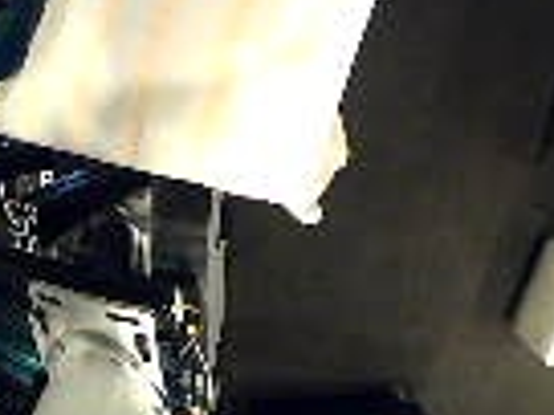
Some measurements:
[request] distance from camera to the surface at (515, 343)? In centimetres, please.
[reply] approx. 102.9 centimeters
[request] What depth does the camera see the surface at (364, 83) at? In centimetres, please.
[reply] approx. 85.0 centimeters
[request] Camera-to-surface at (503, 152) range? In centimetres, please.
[reply] approx. 85.3 centimeters
[request] Which one is farther, camera-wise: the surface at (515, 136) or the surface at (279, 156)?
[reply] the surface at (515, 136)
[request] What's the spatial distance between the surface at (279, 156) and the surface at (515, 136)? In centimetres, please.
[reply] approx. 100.4 centimeters
[request] Give me the range from the camera to the surface at (535, 99). In centimetres, please.
[reply] approx. 79.8 centimeters
[request] Is the surface at (433, 221) at less than 40 centimeters from the camera? True or false?
[reply] false
